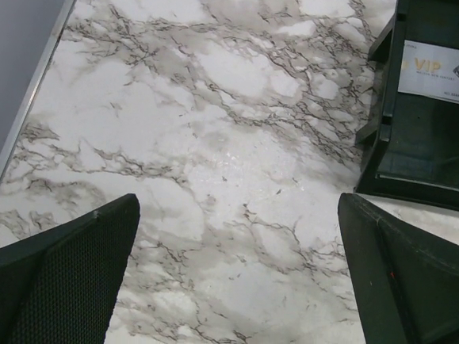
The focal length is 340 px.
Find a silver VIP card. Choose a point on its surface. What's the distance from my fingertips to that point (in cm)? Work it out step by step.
Where the fingertips would meet: at (238, 201), depth: about 14.9 cm
Silver VIP card: at (437, 74), depth: about 34.9 cm
Ahead = object depth - fingertip depth = 34.9 - 14.9 = 20.0 cm
Right of the fingertips: about 19.4 cm
Down from the fingertips: about -10.4 cm
Straight-line distance = sqrt(ahead^2 + right^2 + down^2) = sqrt(20.0^2 + 19.4^2 + (-10.4)^2) = 29.7 cm
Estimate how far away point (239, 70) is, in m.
0.361
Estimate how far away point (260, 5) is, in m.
0.371
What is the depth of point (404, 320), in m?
0.087
